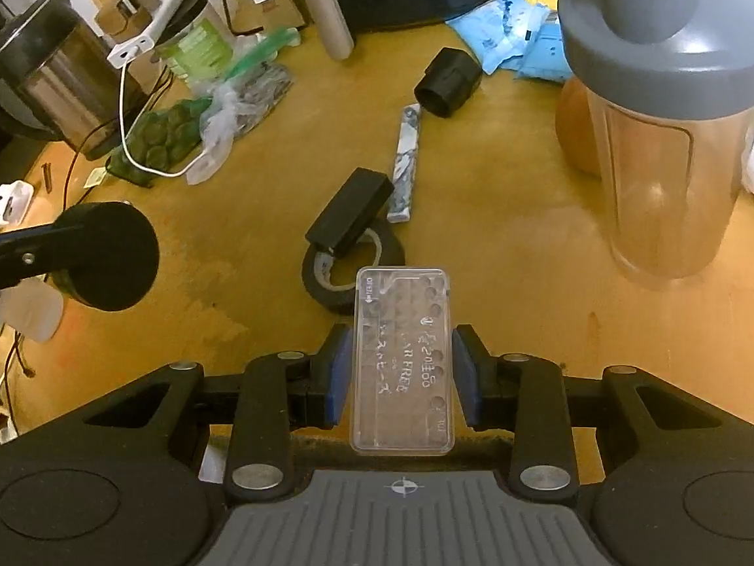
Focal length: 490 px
Q: Tap the marbled stick at x=407, y=161 on its side farthest from the shaker bottle at x=670, y=132. Does it scoot right or left as the camera sees it?
A: right
Q: If the shaker bottle at x=670, y=132 shifted slightly right in the frame, would the horizontal distance between the shaker bottle at x=670, y=132 and the black threaded cap at x=448, y=83 shrink?
A: no
